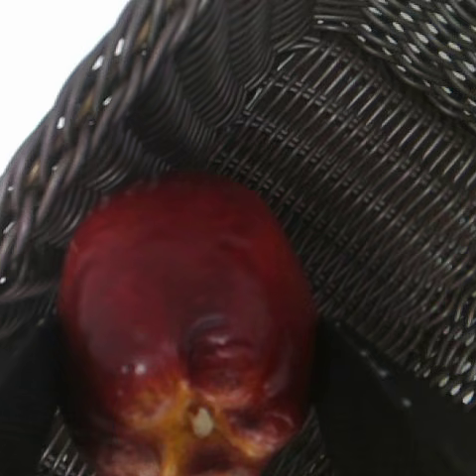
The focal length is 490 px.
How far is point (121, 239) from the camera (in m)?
0.106
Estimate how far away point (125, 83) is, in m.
0.116
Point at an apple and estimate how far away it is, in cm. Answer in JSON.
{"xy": [185, 307], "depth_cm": 9.5}
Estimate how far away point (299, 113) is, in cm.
20.9
